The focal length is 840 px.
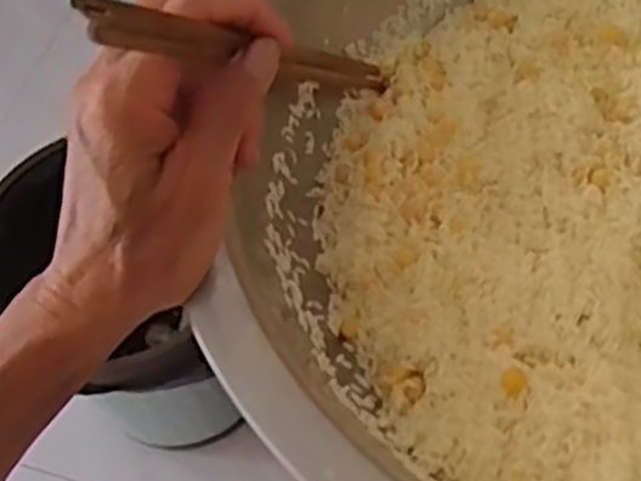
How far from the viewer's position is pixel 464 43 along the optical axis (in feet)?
1.436

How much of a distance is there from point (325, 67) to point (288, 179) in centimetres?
5.3

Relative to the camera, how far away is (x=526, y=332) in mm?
331

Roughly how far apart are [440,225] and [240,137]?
0.113 metres

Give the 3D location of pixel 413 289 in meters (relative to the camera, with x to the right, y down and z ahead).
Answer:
(0.040, 0.021, 0.357)

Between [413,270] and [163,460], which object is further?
[163,460]

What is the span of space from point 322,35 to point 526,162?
0.117 meters

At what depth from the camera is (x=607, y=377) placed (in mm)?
298

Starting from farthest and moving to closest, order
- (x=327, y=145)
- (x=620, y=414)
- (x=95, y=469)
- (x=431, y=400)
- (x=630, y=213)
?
(x=95, y=469) → (x=327, y=145) → (x=630, y=213) → (x=431, y=400) → (x=620, y=414)

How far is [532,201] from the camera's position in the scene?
1.239ft

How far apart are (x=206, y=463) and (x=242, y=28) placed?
2.060 ft

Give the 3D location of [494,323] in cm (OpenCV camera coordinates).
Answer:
(7.1, 3.4, 33.4)

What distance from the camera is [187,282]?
0.283m

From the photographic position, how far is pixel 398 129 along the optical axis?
0.404 metres

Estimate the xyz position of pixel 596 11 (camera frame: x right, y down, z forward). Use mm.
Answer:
(140, -115, 427)

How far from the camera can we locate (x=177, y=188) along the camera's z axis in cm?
27.2

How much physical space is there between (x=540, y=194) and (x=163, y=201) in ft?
0.602

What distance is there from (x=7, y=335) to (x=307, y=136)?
0.185m

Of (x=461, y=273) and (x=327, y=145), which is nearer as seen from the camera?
(x=461, y=273)

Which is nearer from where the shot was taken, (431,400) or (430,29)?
(431,400)

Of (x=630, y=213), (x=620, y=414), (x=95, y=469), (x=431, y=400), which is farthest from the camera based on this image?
(x=95, y=469)

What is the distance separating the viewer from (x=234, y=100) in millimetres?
288

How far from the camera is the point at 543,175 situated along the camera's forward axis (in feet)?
1.249
